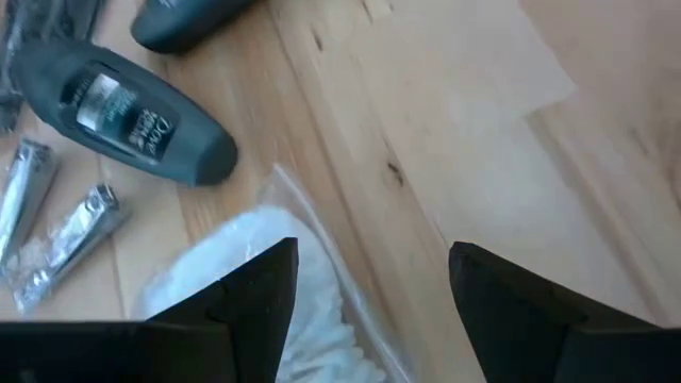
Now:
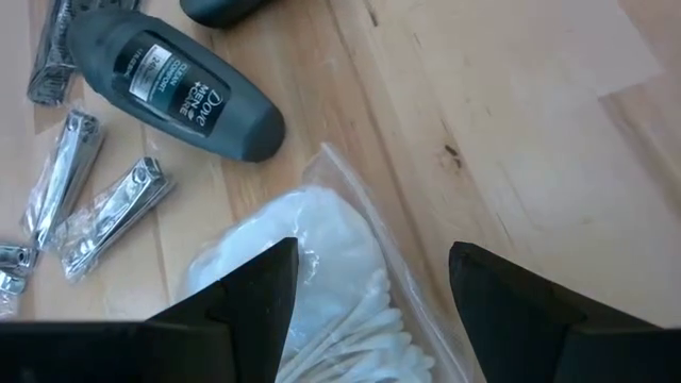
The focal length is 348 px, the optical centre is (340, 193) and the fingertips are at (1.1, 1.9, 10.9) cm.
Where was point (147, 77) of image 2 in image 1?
[95, 106]
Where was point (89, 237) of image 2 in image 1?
[42, 268]
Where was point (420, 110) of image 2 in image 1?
[364, 129]
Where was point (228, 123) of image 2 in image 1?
[179, 149]
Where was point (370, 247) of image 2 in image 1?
[322, 265]
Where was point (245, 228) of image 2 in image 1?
[200, 250]
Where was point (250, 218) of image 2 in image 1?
[205, 240]
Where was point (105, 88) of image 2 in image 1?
[53, 118]
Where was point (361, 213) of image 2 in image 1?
[313, 231]
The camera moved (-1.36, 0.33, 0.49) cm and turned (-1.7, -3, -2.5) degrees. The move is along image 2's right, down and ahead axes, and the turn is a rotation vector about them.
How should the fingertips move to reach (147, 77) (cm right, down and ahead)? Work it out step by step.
In image 1: (95, 106)
Lens distortion: small, but the parallax is too slight for a reliable depth
Depth by eye ≈ 14.7 cm
Right of the camera = (x - centre x) * depth / focal length = (147 - 340) * 14.7 / 348 = -8.2 cm
Down from the camera = (y - centre y) * depth / focal length = (77 - 193) * 14.7 / 348 = -4.9 cm
Offset = (right, down, depth) - fingertips = (-8.2, -4.9, 14.7) - (1.1, 1.9, 10.9) = (-9.3, -6.8, 3.8) cm
Between the fingers? no
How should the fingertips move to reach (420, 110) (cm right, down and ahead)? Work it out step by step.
In image 1: (364, 129)
Lens distortion: small
Without the rotation = (364, 129) rotated by (1.7, 3, 2.5) degrees = (386, 119)
Parallax in x = 386 - 420 = -34 px
Pixels from centre = 386 - 340 = 46 px
Depth = (focal length * move right - pixels from centre * move ahead) / parallax = (348 * (-1.36) - 46 * 0.49) / (-34) = (-473.28 - 22.54) / (-34) = -495.82 / (-34) = 14.6 cm
Right of the camera = (x - centre x) * depth / focal length = (420 - 340) * 14.6 / 348 = 3.4 cm
Down from the camera = (y - centre y) * depth / focal length = (110 - 193) * 14.6 / 348 = -3.5 cm
Offset = (right, down, depth) - fingertips = (3.4, -3.5, 14.6) - (1.1, 1.9, 10.9) = (2.3, -5.4, 3.7) cm
Between the fingers? no
